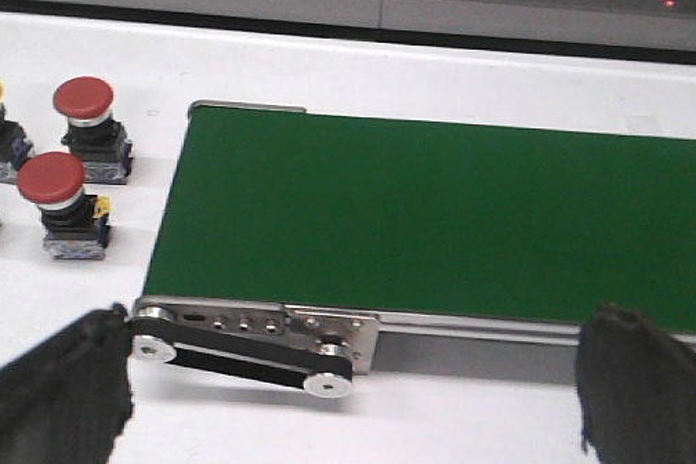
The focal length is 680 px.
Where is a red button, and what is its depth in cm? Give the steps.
Pixel: (82, 97)
Endpoints: (54, 97), (112, 97)
Size in pixels = 112 - 54 = 58 px
Real size ≈ 3.6 cm
Depth = focal length * real size / size in pixels = 680 * 3.6 / 58 = 42.2 cm
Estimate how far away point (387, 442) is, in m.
0.389
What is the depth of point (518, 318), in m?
0.367
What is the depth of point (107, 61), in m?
0.577
